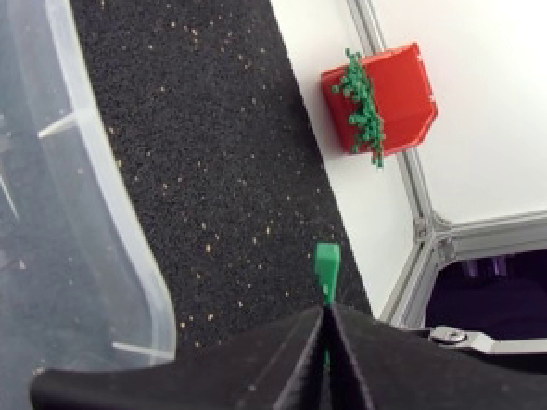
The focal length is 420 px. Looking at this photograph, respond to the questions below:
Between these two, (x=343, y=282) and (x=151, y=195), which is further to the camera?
(x=343, y=282)

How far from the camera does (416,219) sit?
35.21 inches

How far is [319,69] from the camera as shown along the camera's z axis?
629 millimetres

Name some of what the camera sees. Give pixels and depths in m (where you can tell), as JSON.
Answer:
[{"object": "red box", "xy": [403, 86], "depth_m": 0.717}, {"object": "clear bin", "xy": [65, 104]}, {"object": "tie", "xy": [327, 268]}, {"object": "mat", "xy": [197, 104], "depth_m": 0.380}]

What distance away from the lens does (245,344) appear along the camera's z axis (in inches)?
2.76

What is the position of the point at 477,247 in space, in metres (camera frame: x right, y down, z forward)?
(0.449, 0.096, 0.851)

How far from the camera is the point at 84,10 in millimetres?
282

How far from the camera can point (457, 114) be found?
800mm

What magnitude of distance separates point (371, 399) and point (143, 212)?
0.962 feet

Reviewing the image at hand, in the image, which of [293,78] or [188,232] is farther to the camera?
[293,78]

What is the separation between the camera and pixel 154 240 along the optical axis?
0.318 metres

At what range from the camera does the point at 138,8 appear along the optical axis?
1.079 feet

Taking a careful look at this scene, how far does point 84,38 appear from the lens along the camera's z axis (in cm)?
28.2

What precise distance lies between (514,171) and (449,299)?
1.512 feet

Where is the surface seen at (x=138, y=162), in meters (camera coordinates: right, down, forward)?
(-0.106, -0.033, 0.317)

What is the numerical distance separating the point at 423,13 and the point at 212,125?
0.599 metres

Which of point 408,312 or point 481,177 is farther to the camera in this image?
point 481,177

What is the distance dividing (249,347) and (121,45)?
0.313m
